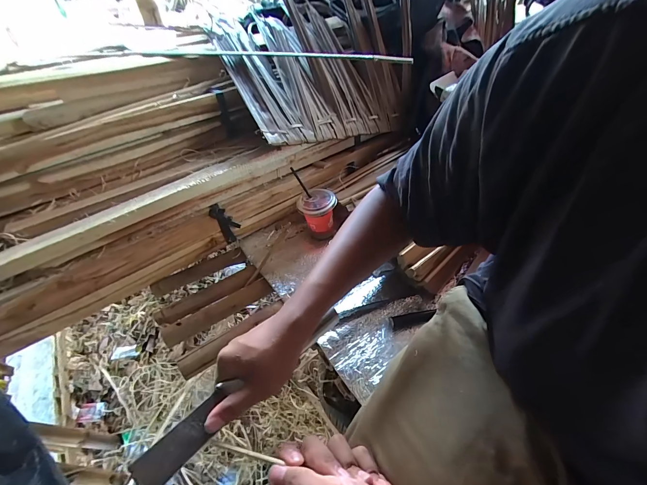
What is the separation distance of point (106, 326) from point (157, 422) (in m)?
0.482

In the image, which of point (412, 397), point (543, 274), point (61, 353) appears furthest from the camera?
point (61, 353)

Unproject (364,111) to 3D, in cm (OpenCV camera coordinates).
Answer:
(11.4, -36.8, 83.6)

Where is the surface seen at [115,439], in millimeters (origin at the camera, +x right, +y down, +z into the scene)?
(-641, 608, 924)

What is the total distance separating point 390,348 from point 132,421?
0.914 metres

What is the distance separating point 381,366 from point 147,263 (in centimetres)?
52.2

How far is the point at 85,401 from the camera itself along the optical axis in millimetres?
1005

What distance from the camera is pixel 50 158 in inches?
23.59

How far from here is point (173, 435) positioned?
29.8cm

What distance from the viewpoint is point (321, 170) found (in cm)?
81.7

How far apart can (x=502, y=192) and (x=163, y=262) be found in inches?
25.88

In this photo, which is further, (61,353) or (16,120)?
(61,353)

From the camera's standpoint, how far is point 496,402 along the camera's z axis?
297 mm

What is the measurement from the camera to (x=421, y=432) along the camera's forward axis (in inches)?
11.89

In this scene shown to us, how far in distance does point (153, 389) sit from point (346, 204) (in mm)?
871

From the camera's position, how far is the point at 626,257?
6.92 inches

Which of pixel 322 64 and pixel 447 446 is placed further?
pixel 322 64

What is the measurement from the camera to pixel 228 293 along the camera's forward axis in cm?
69.8

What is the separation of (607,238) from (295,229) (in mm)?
671

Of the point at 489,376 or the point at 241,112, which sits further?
the point at 241,112

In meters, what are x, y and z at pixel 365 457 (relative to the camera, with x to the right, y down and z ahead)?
(0.040, 0.206, 0.286)

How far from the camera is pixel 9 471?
1.053 feet

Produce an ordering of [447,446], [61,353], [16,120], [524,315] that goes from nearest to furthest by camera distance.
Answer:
1. [524,315]
2. [447,446]
3. [16,120]
4. [61,353]
